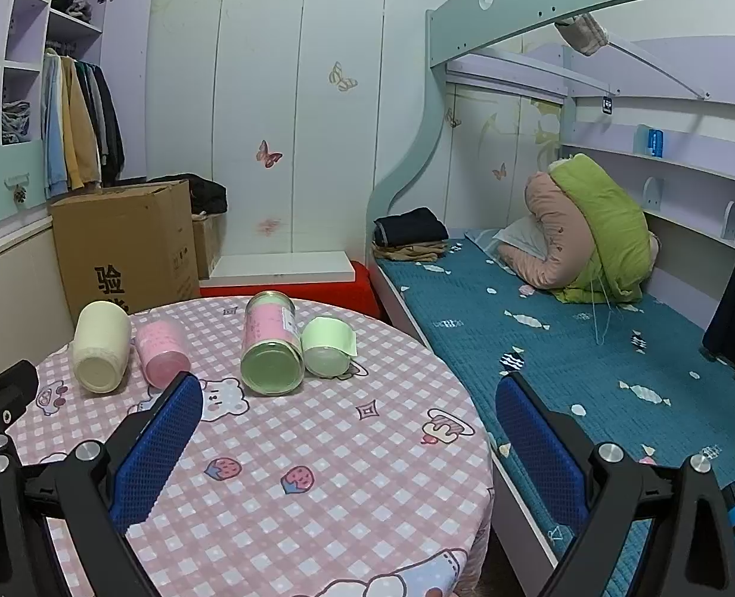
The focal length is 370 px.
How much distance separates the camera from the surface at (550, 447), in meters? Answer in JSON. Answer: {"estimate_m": 0.078}
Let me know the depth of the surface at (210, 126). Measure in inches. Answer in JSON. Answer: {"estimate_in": 58.3}
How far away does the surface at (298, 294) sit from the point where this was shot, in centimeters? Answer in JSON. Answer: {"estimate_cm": 153.7}
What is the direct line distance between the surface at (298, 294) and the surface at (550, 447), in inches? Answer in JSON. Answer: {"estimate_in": 59.0}
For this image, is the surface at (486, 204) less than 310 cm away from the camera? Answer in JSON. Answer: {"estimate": true}
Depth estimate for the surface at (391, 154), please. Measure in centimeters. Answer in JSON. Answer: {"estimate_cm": 171.8}
